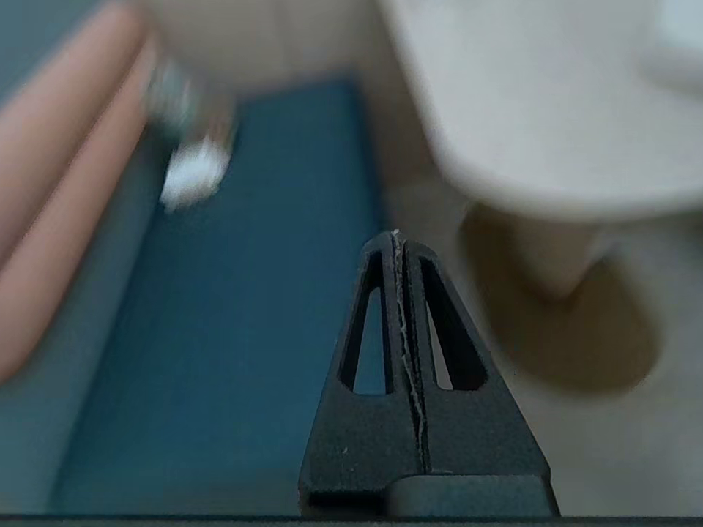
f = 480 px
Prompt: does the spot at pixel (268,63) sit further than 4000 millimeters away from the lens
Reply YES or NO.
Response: NO

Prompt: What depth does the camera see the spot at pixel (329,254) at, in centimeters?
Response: 87.2 centimeters

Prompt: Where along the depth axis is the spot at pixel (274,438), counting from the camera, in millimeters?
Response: 634 millimeters

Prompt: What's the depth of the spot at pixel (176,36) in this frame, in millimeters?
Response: 1381 millimeters

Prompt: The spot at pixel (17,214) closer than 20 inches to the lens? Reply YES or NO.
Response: NO

